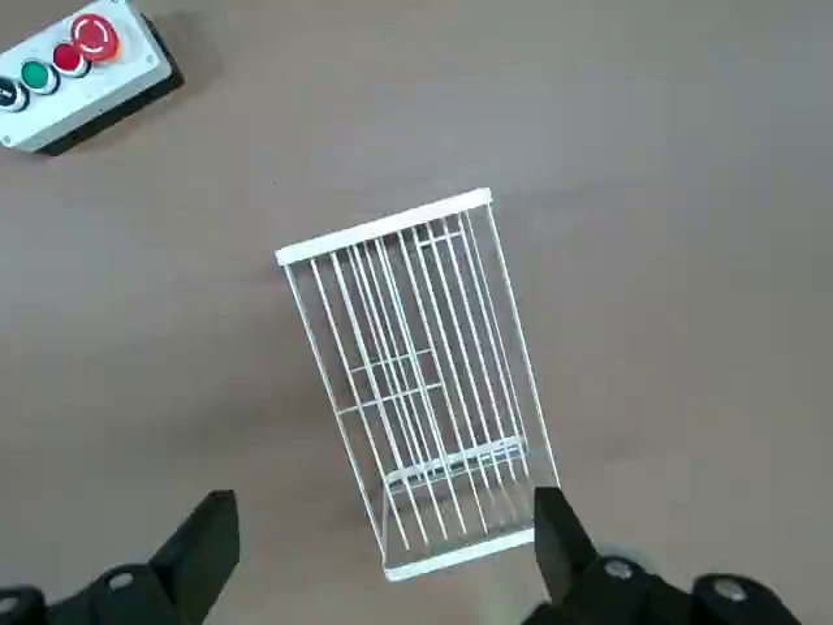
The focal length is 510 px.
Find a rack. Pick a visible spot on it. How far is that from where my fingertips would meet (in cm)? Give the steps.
Where the fingertips would meet: at (390, 491), depth: about 15.6 cm
Rack: at (417, 378), depth: about 58.8 cm
Forward = object depth - fingertip depth = 58.8 - 15.6 = 43.2 cm
Right of the fingertips: about 0.7 cm
Down from the fingertips: about 1.9 cm
Total distance = sqrt(forward^2 + right^2 + down^2) = sqrt(43.2^2 + 0.7^2 + 1.9^2) = 43.2 cm
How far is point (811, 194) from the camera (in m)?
0.58
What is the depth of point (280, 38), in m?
0.53
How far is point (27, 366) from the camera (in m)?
0.57
